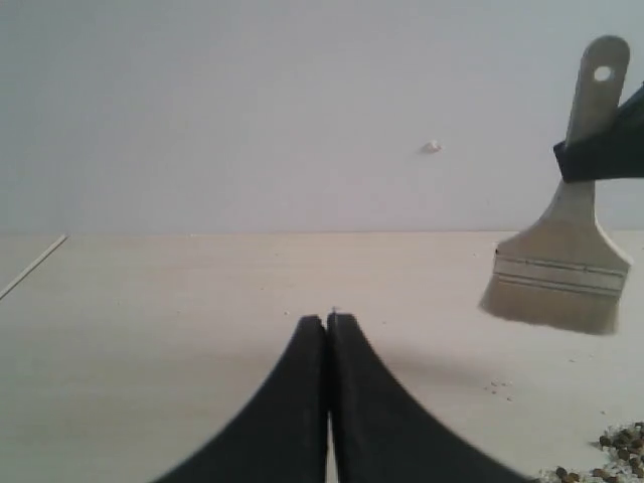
Query: Work out how far the spot at pixel <347, 343> is from the camera's viewpoint.
1) 3.9 in
2) 5.9 in
Result: 1
Query: Compute the depth of the spot at pixel <67, 113> in camera coordinates.
1) 25.1 in
2) 81.7 in
3) 37.2 in
4) 55.1 in
Result: 1
Query: Depth reading at the spot at pixel <617, 400>?
1) 15.8 in
2) 3.7 in
3) 1.8 in
4) 7.6 in
Result: 1
Query: What's the distance from my viewpoint to the spot at pixel <637, 438>?
1) 14.4 in
2) 50.1 in
3) 26.8 in
Result: 1
